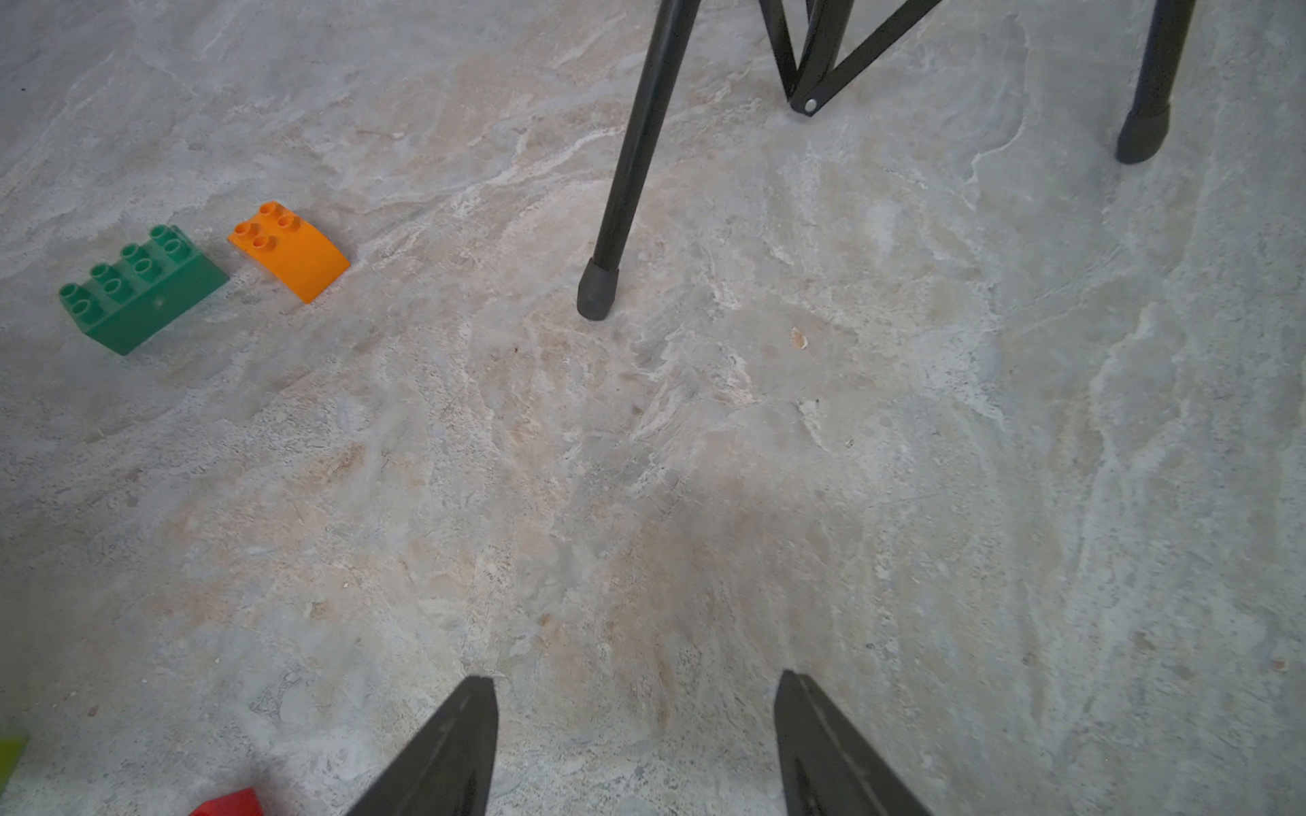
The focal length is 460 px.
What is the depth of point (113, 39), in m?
0.373
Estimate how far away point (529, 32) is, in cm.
34.7
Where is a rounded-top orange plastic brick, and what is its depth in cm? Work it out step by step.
Pixel: (290, 251)
Endpoints: (251, 217), (331, 282)
Apparent size = sqrt((331 - 251)**2 + (282 - 217)**2) = 103 px
True size ~ 5.5 cm
Distance = focal length * true size / apparent size = 460 * 5.5 / 103 = 24.6 cm
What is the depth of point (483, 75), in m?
0.329
